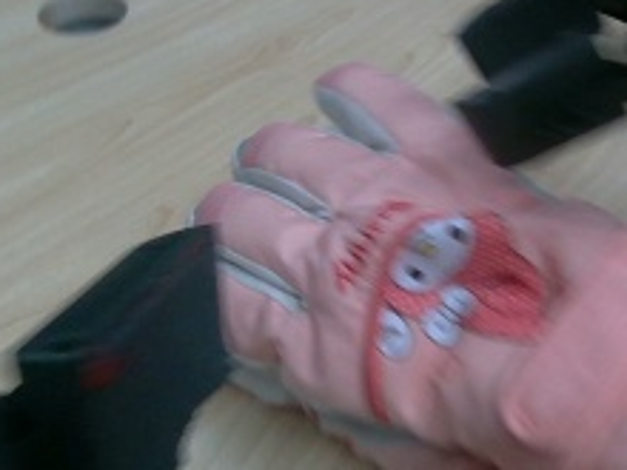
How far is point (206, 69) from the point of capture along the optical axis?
1.171ft

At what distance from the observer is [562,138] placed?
145mm

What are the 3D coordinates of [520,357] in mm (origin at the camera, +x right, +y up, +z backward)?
(51, -30, -146)

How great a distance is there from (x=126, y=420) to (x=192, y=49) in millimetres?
329

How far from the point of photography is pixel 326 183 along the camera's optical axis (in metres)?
0.189

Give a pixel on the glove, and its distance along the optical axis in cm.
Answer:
[448,314], 15.8 cm

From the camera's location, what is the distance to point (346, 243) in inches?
6.77

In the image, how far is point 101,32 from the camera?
381 millimetres

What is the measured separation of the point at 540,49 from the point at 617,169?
0.164m

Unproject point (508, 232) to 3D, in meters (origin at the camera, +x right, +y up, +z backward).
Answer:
(0.052, 0.001, -0.159)

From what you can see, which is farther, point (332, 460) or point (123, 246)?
point (123, 246)

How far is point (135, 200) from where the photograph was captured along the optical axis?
293 millimetres

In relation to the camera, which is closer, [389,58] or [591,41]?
[591,41]

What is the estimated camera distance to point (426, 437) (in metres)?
0.162

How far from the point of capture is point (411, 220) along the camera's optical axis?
167mm

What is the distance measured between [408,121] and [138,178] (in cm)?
15.7

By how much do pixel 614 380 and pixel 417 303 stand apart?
52 mm

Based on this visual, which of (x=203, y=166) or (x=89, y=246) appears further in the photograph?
(x=203, y=166)
